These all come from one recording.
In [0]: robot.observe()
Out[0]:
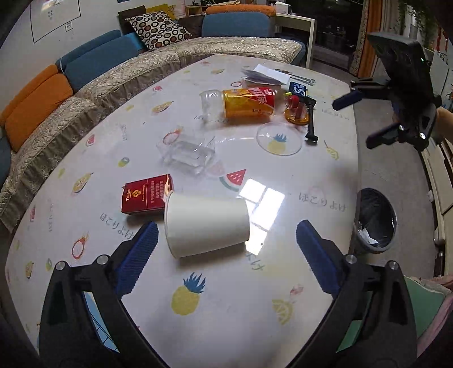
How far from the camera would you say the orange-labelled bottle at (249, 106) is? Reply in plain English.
Approximately 32.7 centimeters.
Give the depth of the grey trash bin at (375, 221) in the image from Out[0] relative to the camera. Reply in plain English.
46.7 centimeters or so.
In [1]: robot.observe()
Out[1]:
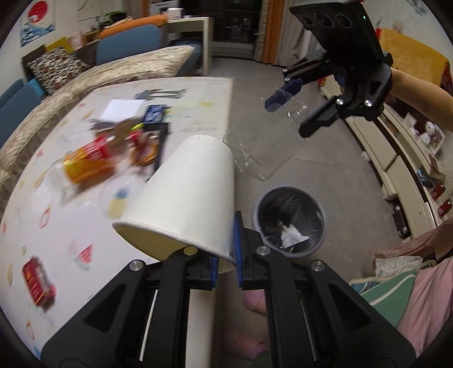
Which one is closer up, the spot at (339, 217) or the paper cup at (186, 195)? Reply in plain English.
Closer: the paper cup at (186, 195)
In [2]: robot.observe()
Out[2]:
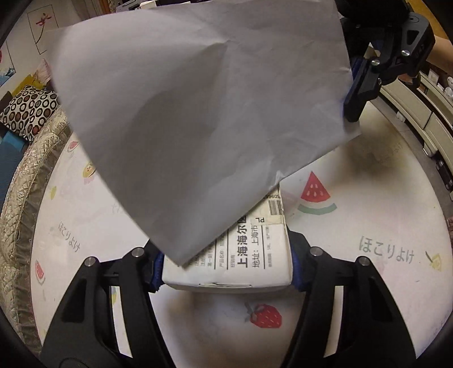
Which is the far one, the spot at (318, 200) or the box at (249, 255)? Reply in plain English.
My answer is the spot at (318, 200).
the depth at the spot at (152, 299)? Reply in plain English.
Estimated at 11.3 centimeters.
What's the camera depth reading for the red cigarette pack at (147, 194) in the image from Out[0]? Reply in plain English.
Roughly 22.6 centimeters.
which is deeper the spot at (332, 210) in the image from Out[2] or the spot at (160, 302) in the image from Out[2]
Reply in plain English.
The spot at (332, 210) in the image from Out[2] is further away.
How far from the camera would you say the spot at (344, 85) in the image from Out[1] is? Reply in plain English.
I'd estimate 16.6 centimeters.
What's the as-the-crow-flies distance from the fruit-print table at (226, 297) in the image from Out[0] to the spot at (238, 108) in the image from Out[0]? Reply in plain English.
The distance is about 31.9 centimeters.
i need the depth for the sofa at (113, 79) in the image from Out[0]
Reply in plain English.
The sofa at (113, 79) in the image from Out[0] sits about 79.9 centimeters away.
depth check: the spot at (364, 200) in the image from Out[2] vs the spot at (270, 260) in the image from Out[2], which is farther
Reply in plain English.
The spot at (364, 200) in the image from Out[2] lies farther out.
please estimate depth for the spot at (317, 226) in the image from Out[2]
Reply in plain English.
Approximately 13.1 centimeters.
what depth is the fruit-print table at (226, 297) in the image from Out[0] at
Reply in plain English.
Around 16.9 centimeters.
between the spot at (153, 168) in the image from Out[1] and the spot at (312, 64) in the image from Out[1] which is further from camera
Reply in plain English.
the spot at (153, 168) in the image from Out[1]
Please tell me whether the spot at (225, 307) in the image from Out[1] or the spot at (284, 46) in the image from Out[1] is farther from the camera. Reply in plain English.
The spot at (284, 46) in the image from Out[1], by depth.
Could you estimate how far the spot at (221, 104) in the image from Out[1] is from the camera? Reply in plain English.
It's 45.3 centimeters away.
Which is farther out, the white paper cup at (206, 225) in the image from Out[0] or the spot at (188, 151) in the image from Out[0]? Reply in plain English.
The spot at (188, 151) in the image from Out[0] is farther.
